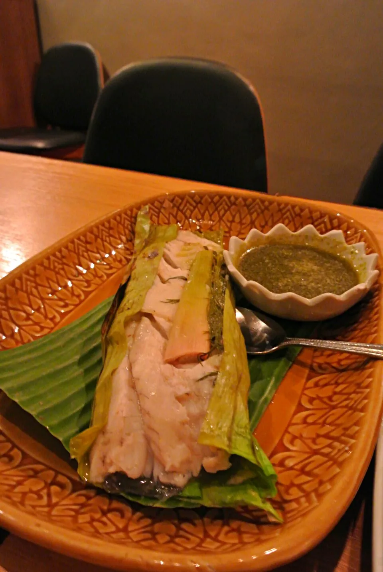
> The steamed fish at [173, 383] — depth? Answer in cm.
24.2
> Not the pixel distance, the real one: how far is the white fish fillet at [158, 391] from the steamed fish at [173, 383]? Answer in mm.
8
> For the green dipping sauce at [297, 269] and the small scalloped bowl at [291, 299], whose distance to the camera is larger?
green dipping sauce
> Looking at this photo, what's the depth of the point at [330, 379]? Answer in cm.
26.5
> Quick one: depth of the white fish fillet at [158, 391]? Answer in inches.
9.4
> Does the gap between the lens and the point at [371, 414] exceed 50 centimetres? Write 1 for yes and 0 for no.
0
